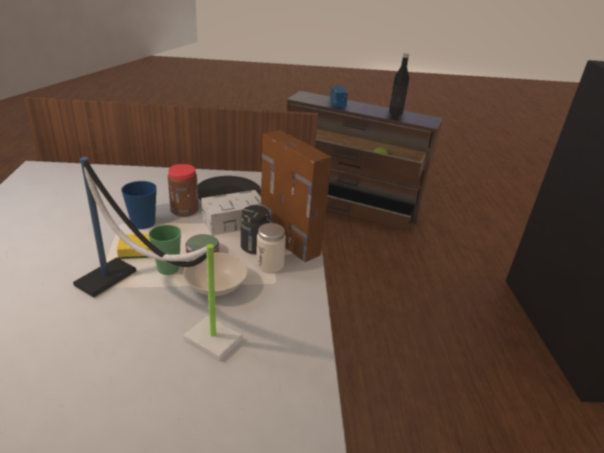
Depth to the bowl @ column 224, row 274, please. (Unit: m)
About 1.18 m.

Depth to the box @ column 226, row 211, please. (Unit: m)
About 1.31 m.

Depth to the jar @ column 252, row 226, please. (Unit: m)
About 1.22 m.

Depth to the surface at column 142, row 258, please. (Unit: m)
About 1.22 m.

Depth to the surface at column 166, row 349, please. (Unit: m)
About 0.97 m.

